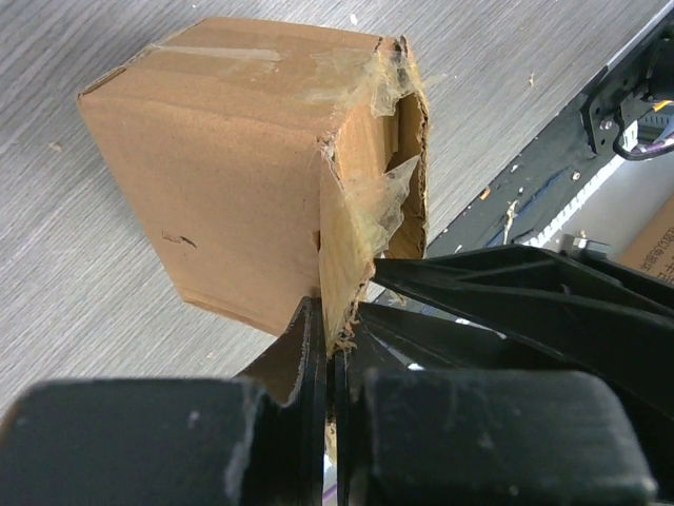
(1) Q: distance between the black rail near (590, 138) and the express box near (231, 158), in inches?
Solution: around 17 inches
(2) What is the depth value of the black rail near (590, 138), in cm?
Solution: around 42 centimetres
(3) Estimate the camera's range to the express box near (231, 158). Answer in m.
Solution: around 0.12 metres
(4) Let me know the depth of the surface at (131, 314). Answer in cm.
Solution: around 27 centimetres
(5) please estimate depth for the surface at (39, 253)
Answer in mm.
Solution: around 226 millimetres
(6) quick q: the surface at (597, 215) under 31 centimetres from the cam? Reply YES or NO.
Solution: NO
